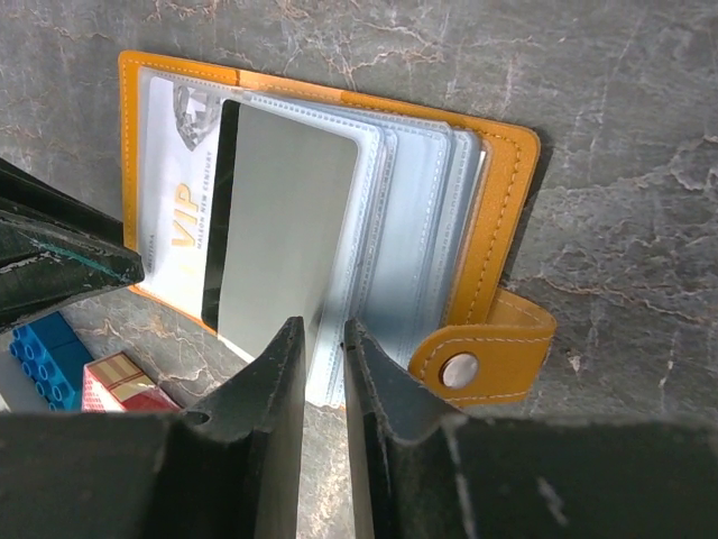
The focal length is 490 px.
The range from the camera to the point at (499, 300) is 13.3 centimeters.
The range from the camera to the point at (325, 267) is 14.8 centimeters.
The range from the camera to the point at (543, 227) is 12.5 centimeters.
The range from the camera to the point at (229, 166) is 16.0 centimeters.
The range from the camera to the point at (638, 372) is 12.1 centimeters.
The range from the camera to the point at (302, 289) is 15.5 centimeters.
